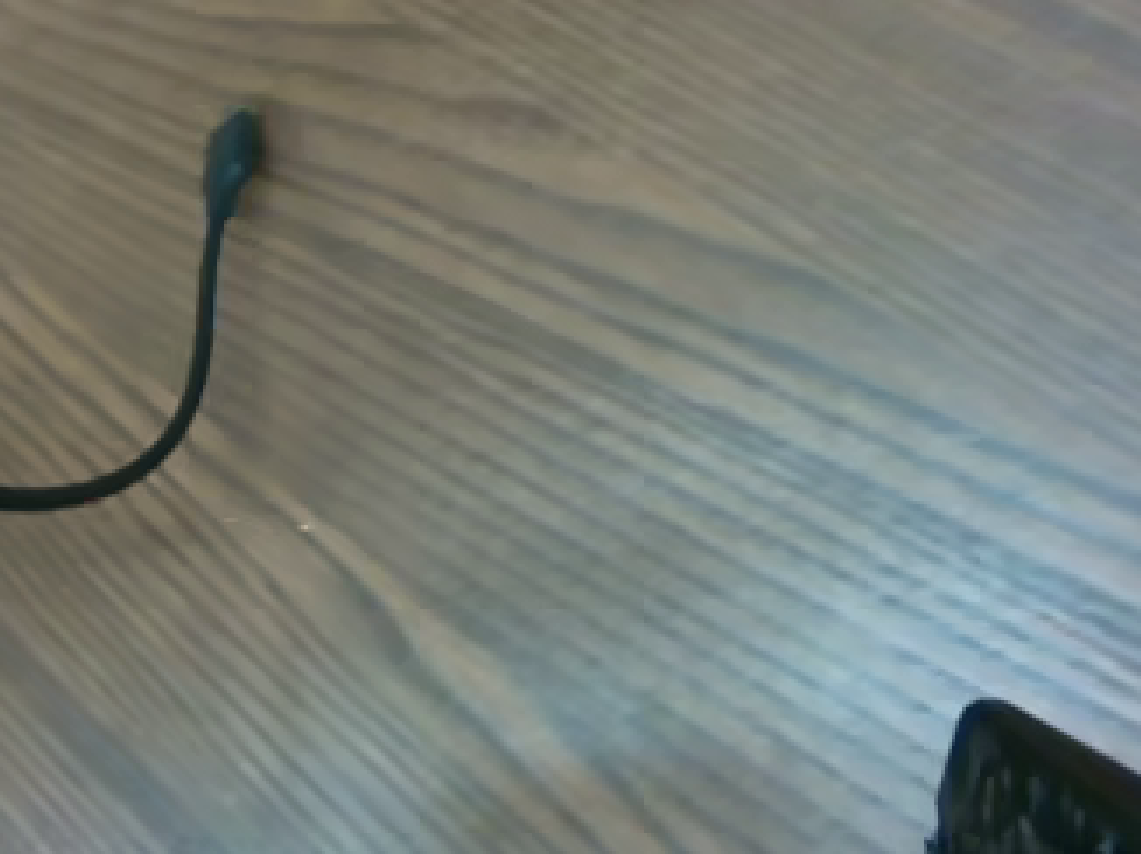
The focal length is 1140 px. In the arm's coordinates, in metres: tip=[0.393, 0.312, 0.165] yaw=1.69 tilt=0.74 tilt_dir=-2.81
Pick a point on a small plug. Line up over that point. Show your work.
Small plug: at (236, 145)
Going straight down, the gripper lands at: (560, 711)
Offset right in the image ≈ -0.084 m
Offset up in the image ≈ 0.148 m
Image right, in the arm's axes = (cos(yaw), sin(yaw)) = (cos(1.69), sin(1.69)) = (-0.119, 0.993)
Image up, in the arm's axes = (-sin(yaw), cos(yaw)) = (-0.993, -0.119)
Move = offset right × image right + offset up × image up = -0.084 × (-0.119, 0.993) + 0.148 × (-0.993, -0.119) = (-0.137, -0.101) m
New position = tip + move = (0.393, 0.312) + (-0.137, -0.101) = (0.256, 0.211) m
Length of the move = √((-0.137)² + (-0.101)²) = 0.170 m
Lined up before the move (within 0.02 m)? 0.170 ≥ 0.02, so no
